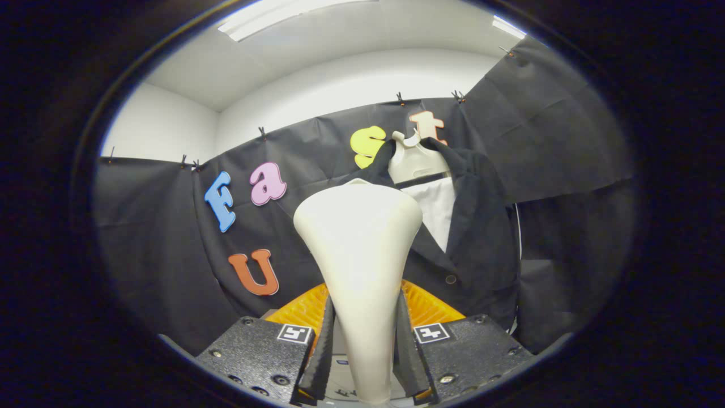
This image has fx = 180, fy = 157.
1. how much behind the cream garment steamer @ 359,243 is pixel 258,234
0.672 m
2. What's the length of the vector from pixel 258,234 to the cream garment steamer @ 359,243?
0.871 m
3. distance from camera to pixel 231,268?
0.756 m
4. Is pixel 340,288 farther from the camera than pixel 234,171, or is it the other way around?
Pixel 234,171
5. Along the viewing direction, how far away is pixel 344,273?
0.103 m
